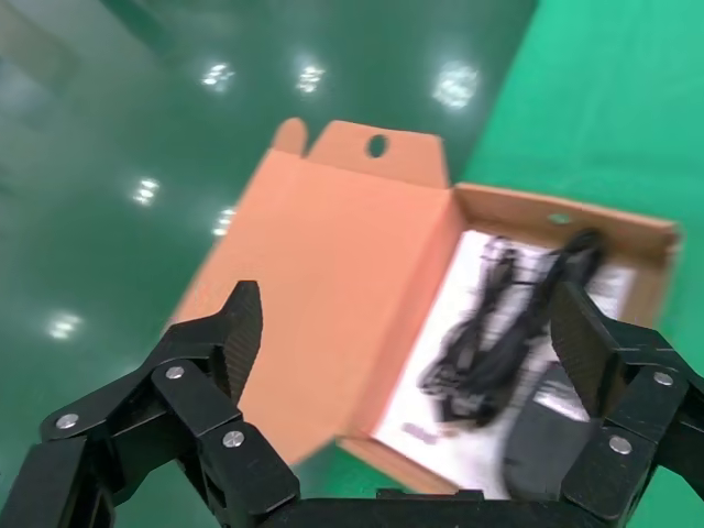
what is distance of the spot at pixel (477, 139) to the camera
Tell me briefly.
The depth is 46 cm.
If I'm looking through this camera, how far away is the spot at pixel (219, 116)? Tell me briefly.
65 cm or so.
Identify whichever of the spot at pixel (668, 336) and the spot at pixel (485, 74) lies farther from the camera. Tell me briefly.
The spot at pixel (485, 74).
please estimate depth for the spot at pixel (509, 130)
Tell me briefly.
44 cm, roughly.
What's the depth of the spot at pixel (458, 164) in this frame? Tell me briefly.
Looks like 46 cm.
